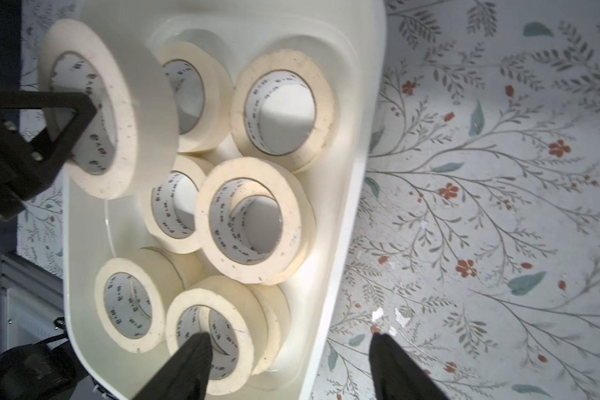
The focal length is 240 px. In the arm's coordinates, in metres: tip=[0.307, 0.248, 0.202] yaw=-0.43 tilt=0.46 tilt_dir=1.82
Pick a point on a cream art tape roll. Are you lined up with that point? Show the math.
Cream art tape roll: pixel (123, 152)
Spot straight below the gripper: (335, 262)
Offset right in the image ≈ -0.152 m
Offset up in the image ≈ 0.080 m
Image right, in the arm's axes = (cos(yaw), sin(yaw)) = (cos(-0.43), sin(-0.43)) = (0.909, -0.417)
Image up, in the arm's axes = (-sin(yaw), cos(yaw)) = (0.417, 0.909)
Move = offset right · image right + offset up · image up = -0.152 · (0.909, -0.417) + 0.080 · (0.417, 0.909) = (-0.105, 0.136) m
Target = tip + move = (0.307, 0.248) + (-0.105, 0.136) = (0.202, 0.384) m
Distance to move = √((-0.105)² + 0.136²) = 0.172 m
Lined up (within 0.02 m)? 0.172 ≥ 0.02, so no
